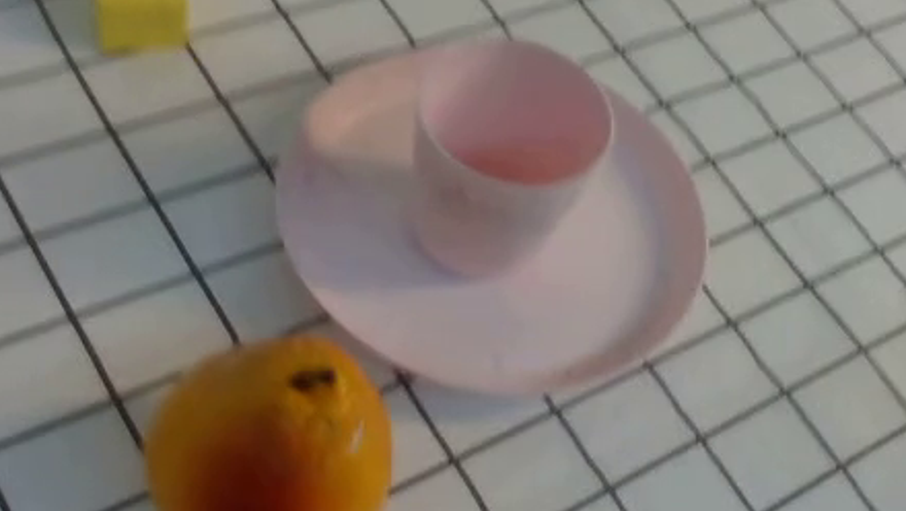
Operator: Give the pixel coordinates of the plate. It may not be in the frame, in which case answer 'unknown'.
Robot: (591, 301)
